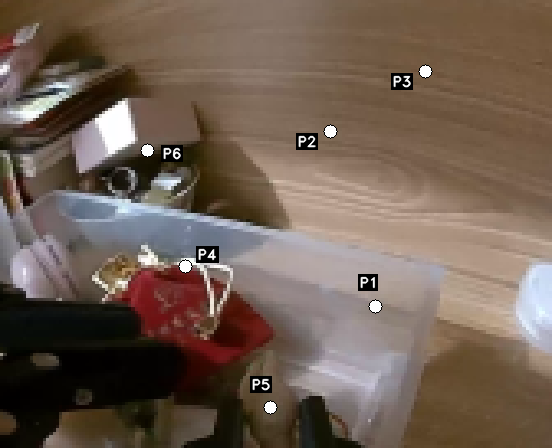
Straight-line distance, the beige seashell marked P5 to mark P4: 4.7 inches.
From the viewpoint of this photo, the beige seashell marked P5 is 4.5 inches away.
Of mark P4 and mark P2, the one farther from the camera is mark P2.
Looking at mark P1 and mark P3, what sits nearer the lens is mark P1.
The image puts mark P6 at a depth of 10.9 inches.
